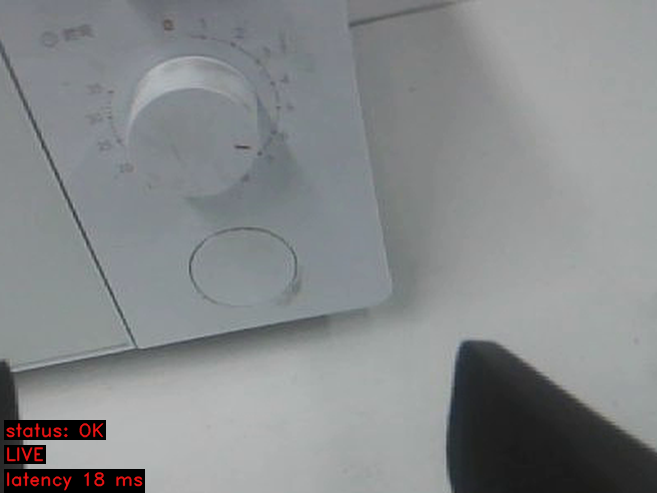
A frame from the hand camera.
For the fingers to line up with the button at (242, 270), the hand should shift 11 mm right.
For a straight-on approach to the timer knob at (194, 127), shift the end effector 4 mm left and 10 mm up.
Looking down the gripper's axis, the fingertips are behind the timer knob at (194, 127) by 114 mm.
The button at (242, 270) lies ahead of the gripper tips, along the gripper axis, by 146 mm.
